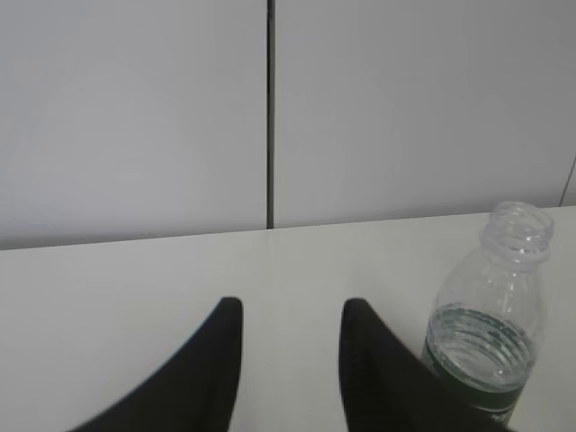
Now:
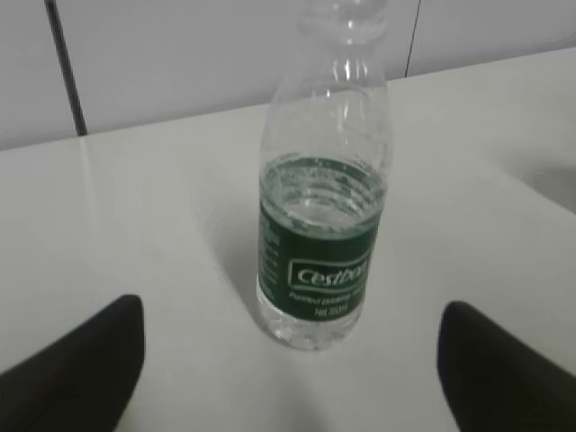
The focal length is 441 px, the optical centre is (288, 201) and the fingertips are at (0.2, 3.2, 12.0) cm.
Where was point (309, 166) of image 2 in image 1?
[466, 316]
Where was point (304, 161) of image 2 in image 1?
[463, 311]
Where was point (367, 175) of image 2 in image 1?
[519, 337]
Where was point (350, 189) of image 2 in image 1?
[501, 343]
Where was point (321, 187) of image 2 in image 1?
[475, 335]
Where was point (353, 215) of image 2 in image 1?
[500, 366]
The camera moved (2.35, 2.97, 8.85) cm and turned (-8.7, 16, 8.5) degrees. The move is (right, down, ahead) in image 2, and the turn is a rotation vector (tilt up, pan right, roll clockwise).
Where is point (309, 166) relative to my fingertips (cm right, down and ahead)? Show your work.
In image 1: (466, 316)
Lens distortion: small
Corrected for the turn = (466, 316) rotated by (8.7, -16, -8.5) degrees = (341, 225)
Parallax in y = 225 - 166 = 59 px
Pixels from centre = 225 - 201 = 24 px
Depth = (focal length * move down - pixels from centre * move ahead) / parallax = (441 * 2.97 - 24 * 8.85) / 59 = (1309.77 - 212.4) / 59 = 1097.37 / 59 = 18.6 cm
Right of the camera = (x - centre x) * depth / focal length = (309 - 288) * 18.6 / 441 = 0.9 cm
Down from the camera = (y - centre y) * depth / focal length = (166 - 201) * 18.6 / 441 = -1.5 cm
Offset = (right, down, depth) - fingertips = (0.9, -1.5, 18.6) - (0.2, 3.2, 12.0) = (0.7, -4.7, 6.6) cm
Between the fingers? no
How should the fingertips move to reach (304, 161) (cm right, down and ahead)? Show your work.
In image 1: (463, 311)
Lens distortion: small
Corrected for the turn = (463, 311) rotated by (8.7, -16, -8.5) degrees = (338, 221)
Parallax in y = 221 - 161 = 60 px
Pixels from centre = 221 - 201 = 20 px
Depth = (focal length * move down - pixels from centre * move ahead) / parallax = (441 * 2.97 - 20 * 8.85) / 60 = (1309.77 - 177) / 60 = 1132.77 / 60 = 18.9 cm
Right of the camera = (x - centre x) * depth / focal length = (304 - 288) * 18.9 / 441 = 0.7 cm
Down from the camera = (y - centre y) * depth / focal length = (161 - 201) * 18.9 / 441 = -1.7 cm
Offset = (right, down, depth) - fingertips = (0.7, -1.7, 18.9) - (0.2, 3.2, 12.0) = (0.5, -4.9, 6.9) cm
Between the fingers? no
